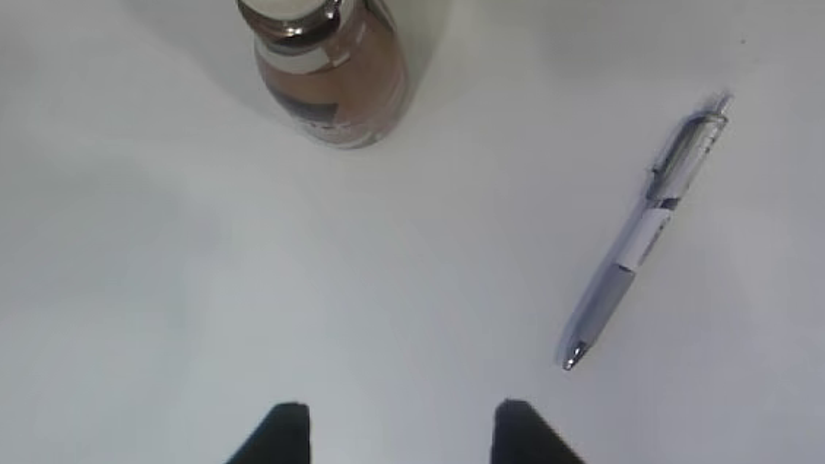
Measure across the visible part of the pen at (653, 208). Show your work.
Actual size ≈ 14.1 cm
Opposite edges: (567, 353), (719, 99)
Size in the image = √((719 − 567)² + (353 − 99)²) = 296 px
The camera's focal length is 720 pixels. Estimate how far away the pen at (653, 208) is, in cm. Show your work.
Distance = focal length × actual size / size in the image = 720 × 14.1 / 296 = 34.3 cm
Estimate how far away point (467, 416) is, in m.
0.355
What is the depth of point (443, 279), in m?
0.356
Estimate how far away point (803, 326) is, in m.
0.340
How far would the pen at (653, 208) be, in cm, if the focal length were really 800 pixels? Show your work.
Distance = focal length × actual size / size in the image = 800 × 14.1 / 296 = 38.1 cm
